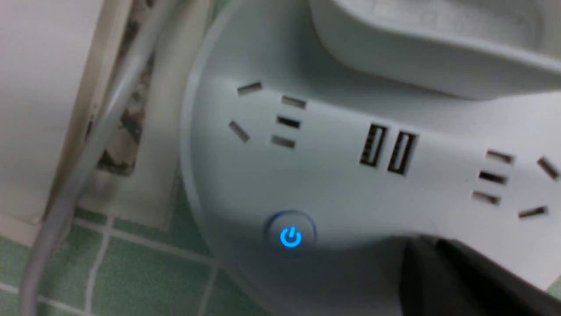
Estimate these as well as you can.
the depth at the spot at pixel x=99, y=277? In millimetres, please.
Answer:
~167 millimetres.
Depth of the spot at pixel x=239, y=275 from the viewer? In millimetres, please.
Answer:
~133 millimetres.
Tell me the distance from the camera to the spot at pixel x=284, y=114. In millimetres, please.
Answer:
~123 millimetres.
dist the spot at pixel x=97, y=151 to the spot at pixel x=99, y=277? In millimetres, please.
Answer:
~67 millimetres.
